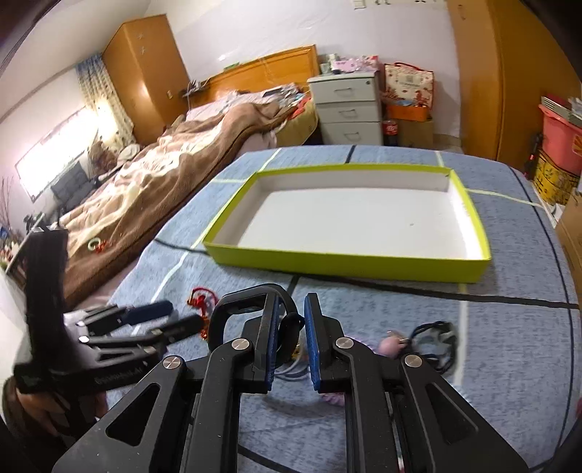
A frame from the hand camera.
the empty green tray near (345, 262) camera range ... 17.4 centimeters
real distance the empty green tray near (345, 262) to the black smartwatch near (254, 309) ... 8.1 centimeters
the black smartwatch near (254, 309) camera range ... 13.9 centimeters
camera-to-spot at pixel (203, 326) distance ... 17.0 centimeters
d(the spot at pixel (411, 211), the spot at pixel (438, 303)) ... 11.6 centimeters
the spot at pixel (438, 303) camera distance ... 15.0 centimeters
